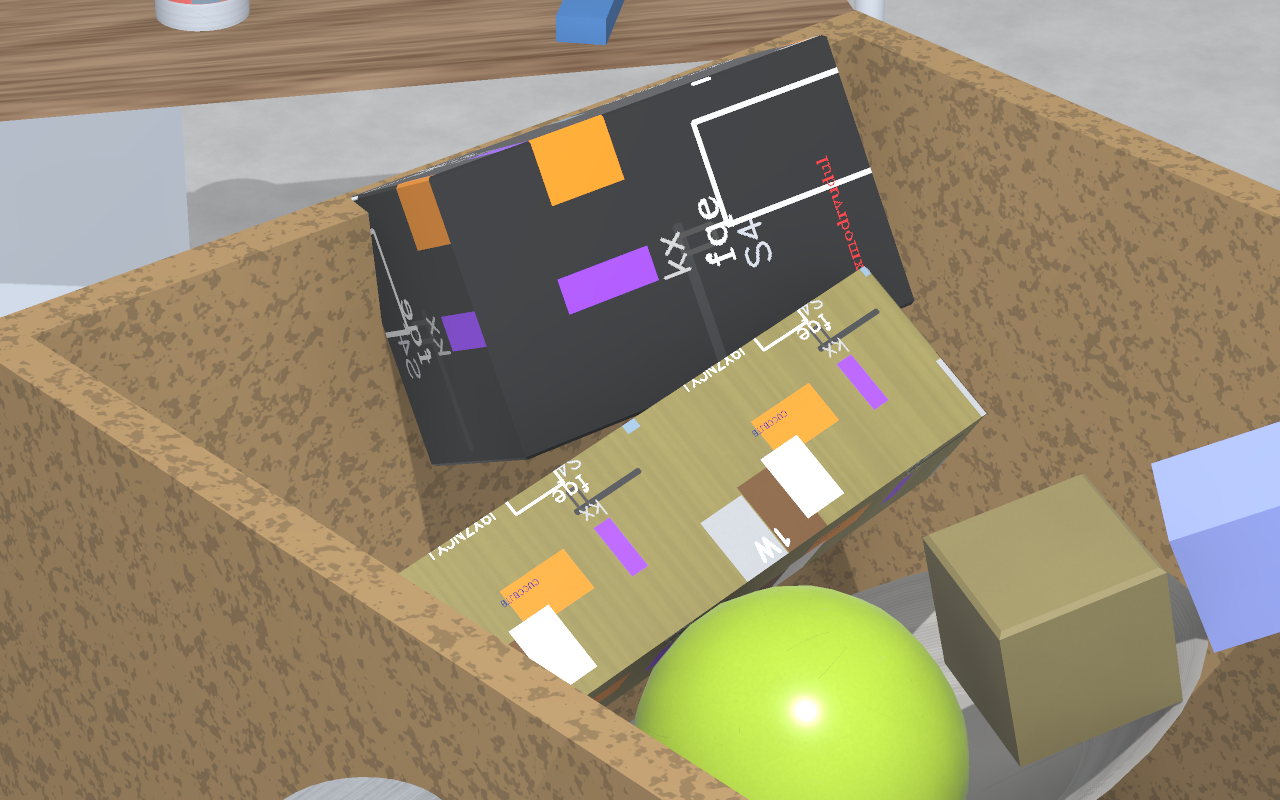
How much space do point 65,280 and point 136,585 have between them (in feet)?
5.620

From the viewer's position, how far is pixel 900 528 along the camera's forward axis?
1093 millimetres

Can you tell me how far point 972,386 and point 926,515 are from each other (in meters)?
0.052

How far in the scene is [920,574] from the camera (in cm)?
100.7

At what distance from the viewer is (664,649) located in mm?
884

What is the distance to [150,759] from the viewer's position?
87.3 cm

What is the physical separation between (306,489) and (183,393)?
55mm

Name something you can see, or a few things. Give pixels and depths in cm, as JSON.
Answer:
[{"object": "box", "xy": [622, 251], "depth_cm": 91.8}]

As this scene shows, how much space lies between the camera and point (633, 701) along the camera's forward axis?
42.57 inches

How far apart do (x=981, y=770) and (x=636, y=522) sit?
0.119 m

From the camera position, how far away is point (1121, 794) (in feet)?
3.462

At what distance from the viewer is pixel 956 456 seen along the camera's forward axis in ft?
3.485

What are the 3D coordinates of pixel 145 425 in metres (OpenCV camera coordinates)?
(-0.113, 0.006, 0.840)

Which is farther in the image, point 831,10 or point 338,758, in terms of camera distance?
point 831,10

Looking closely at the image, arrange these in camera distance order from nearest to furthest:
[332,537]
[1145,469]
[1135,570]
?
[332,537], [1135,570], [1145,469]

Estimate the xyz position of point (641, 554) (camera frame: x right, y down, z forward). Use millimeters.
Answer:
(0, 37, 878)

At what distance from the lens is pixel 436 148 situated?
9.590 ft

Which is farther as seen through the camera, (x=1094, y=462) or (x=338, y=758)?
(x=1094, y=462)
